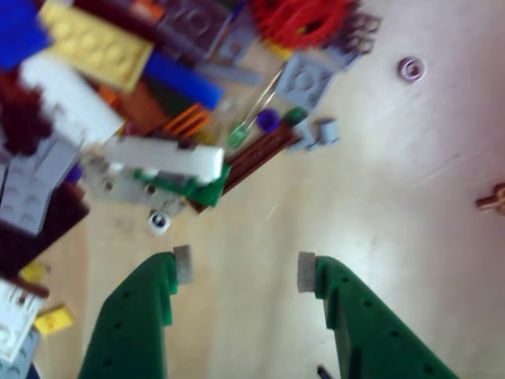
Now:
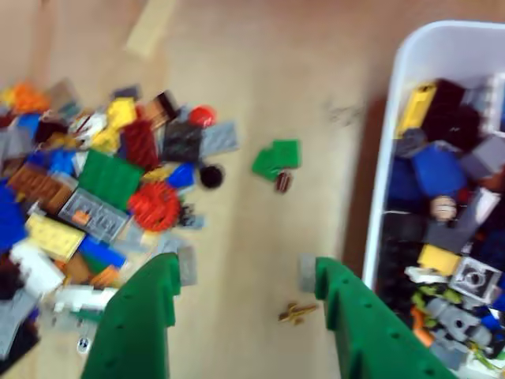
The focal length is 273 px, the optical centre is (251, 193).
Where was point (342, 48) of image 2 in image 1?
out of view
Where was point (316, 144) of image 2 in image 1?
out of view
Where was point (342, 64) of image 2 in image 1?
out of view
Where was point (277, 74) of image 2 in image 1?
out of view
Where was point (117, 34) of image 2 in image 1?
out of view
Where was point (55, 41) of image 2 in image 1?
out of view
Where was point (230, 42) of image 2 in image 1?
out of view
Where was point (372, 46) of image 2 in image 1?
out of view
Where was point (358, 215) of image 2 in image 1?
out of view
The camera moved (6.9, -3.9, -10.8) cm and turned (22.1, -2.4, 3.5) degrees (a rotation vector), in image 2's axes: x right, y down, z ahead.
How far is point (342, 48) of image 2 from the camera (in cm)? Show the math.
Same point in image 1: out of view, so can't triangulate
Depth: about 23.1 cm
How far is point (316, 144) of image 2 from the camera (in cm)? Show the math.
Same point in image 1: out of view, so can't triangulate
Depth: about 22.6 cm
